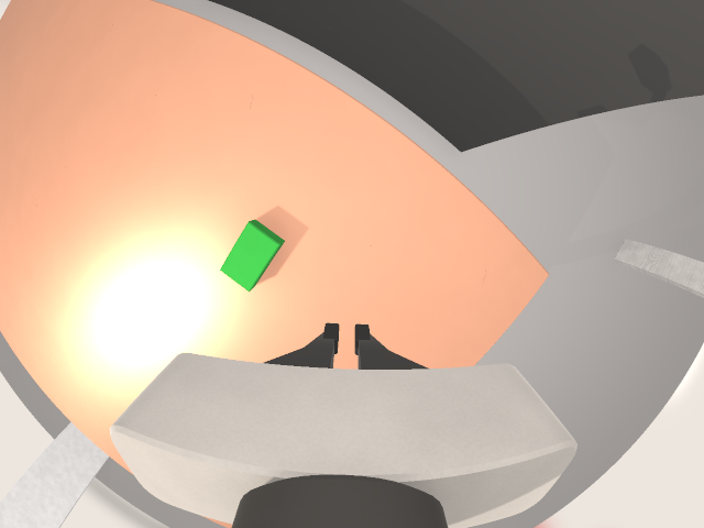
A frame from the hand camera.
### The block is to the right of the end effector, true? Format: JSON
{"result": false}

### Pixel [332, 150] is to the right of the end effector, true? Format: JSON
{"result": false}

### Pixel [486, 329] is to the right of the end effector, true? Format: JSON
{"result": true}

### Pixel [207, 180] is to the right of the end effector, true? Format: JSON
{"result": false}

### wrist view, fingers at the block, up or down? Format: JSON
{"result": "up"}

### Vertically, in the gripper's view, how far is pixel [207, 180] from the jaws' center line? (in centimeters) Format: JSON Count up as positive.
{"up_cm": 9.1}

